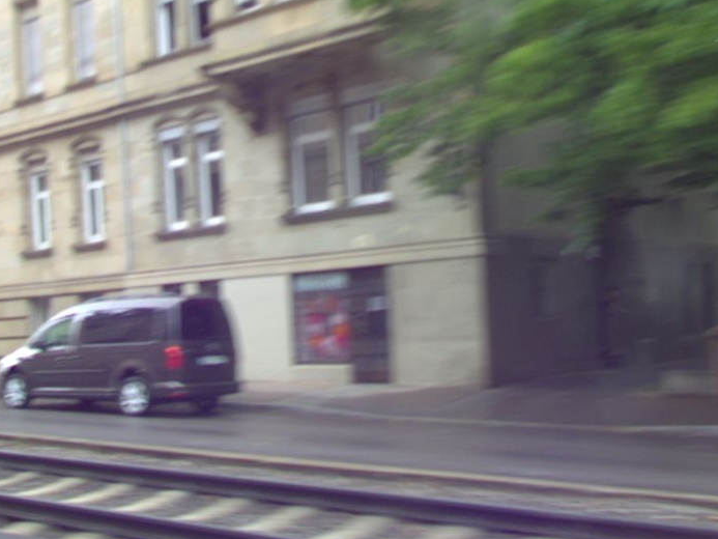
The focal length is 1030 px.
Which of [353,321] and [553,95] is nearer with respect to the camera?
[553,95]

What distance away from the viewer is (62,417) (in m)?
16.4

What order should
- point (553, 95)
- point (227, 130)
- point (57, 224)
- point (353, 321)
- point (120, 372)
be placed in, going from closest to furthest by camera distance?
point (553, 95)
point (120, 372)
point (353, 321)
point (227, 130)
point (57, 224)

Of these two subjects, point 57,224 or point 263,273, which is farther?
point 57,224

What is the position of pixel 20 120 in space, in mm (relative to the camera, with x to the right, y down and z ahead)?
(-8168, -3517, 24351)

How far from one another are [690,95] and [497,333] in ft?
23.3

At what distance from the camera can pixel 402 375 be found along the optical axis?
59.4 ft

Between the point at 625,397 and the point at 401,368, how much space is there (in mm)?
3823

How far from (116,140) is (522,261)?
941cm

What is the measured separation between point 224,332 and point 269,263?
404cm

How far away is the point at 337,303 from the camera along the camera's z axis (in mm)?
19361

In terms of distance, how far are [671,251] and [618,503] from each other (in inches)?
733

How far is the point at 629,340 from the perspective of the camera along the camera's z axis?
22.5m

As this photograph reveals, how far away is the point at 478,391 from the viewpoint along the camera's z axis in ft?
56.9

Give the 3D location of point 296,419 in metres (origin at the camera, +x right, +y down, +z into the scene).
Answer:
(-0.96, 2.23, 15.80)

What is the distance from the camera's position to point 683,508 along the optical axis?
699cm

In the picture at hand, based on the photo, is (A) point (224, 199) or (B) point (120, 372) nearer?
(B) point (120, 372)

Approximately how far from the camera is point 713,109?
10.4 m

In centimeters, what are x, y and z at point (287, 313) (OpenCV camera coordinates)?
(-137, 81, 1963)

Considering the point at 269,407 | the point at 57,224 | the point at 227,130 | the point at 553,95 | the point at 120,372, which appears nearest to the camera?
the point at 553,95

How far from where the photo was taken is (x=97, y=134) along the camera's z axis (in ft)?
74.6

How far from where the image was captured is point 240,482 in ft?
26.8

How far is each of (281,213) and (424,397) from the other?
187 inches
